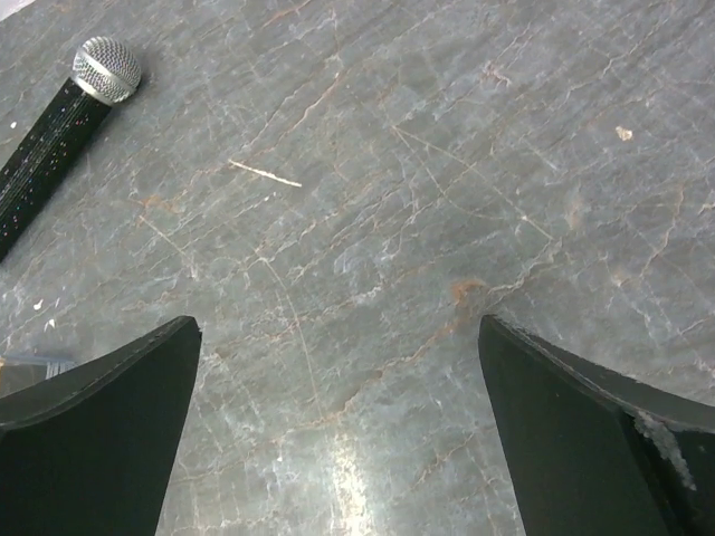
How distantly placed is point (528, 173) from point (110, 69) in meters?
0.334

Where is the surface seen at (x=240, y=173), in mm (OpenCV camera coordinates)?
(-88, -71, 359)

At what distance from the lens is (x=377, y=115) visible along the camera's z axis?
332mm

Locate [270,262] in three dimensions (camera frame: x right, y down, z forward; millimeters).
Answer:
(-60, -3, 331)

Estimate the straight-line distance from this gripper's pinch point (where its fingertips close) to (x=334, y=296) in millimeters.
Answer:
160

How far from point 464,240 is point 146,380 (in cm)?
21.8

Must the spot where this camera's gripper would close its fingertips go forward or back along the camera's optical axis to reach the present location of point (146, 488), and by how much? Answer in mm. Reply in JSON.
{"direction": "back", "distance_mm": 41}

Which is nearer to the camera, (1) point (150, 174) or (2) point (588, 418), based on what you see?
(2) point (588, 418)

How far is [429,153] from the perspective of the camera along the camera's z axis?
0.312 meters

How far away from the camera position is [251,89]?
0.375 metres

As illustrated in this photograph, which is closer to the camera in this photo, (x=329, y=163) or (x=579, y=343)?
(x=579, y=343)

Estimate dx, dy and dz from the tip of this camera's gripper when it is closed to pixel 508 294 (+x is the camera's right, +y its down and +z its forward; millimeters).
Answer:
(91, -3, 125)

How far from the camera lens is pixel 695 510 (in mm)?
62

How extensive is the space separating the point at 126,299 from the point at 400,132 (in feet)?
0.790

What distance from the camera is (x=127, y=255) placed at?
0.377 metres

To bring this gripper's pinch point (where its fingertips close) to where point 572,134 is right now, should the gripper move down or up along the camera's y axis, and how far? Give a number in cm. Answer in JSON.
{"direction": "up", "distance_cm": 9.6}

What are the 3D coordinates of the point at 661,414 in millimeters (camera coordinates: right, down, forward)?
(46, 22, 74)

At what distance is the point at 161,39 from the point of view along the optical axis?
42.5 cm

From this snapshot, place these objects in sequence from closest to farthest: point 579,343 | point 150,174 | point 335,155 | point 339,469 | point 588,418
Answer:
point 588,418, point 579,343, point 339,469, point 335,155, point 150,174

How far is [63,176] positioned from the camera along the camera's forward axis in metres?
0.425

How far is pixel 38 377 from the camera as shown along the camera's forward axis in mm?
343

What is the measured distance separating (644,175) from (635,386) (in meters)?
0.216

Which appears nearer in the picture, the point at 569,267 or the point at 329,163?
the point at 569,267

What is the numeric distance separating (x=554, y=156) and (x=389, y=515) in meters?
0.225

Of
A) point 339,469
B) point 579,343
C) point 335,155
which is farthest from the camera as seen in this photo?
point 335,155

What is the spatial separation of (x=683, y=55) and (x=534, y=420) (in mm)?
268

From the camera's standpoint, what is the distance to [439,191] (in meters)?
0.303
